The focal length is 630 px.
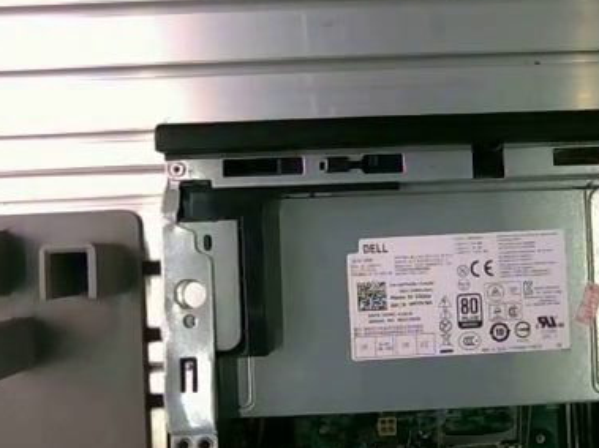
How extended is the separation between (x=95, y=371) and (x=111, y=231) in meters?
0.084

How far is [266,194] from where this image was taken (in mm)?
218

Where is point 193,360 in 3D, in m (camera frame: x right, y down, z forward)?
(-0.034, 0.045, 0.210)

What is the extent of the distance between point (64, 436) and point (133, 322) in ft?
0.256

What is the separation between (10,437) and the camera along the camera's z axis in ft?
1.264

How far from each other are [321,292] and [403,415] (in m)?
0.166

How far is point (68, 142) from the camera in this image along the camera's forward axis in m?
0.396

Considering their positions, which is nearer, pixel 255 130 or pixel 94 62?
pixel 255 130

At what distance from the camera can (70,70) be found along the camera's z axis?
0.398m

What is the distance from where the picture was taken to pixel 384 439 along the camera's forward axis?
35.1 cm

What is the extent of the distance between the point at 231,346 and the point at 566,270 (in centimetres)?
11.9

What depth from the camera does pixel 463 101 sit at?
37.5 centimetres

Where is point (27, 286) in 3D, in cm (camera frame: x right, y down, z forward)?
(-16.0, 3.7, 38.9)

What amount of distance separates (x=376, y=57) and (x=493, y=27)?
0.075m

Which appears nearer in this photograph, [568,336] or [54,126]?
[568,336]

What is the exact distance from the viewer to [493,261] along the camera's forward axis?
21.5 cm

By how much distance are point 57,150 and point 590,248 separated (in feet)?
1.031

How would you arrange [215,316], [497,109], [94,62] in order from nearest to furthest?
[215,316]
[497,109]
[94,62]

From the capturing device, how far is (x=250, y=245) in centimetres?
21.2

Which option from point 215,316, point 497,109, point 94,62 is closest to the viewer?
point 215,316

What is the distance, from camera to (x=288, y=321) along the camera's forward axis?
220 mm

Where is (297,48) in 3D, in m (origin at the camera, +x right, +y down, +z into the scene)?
(0.000, -0.107, 0.385)

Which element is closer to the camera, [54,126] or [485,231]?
[485,231]
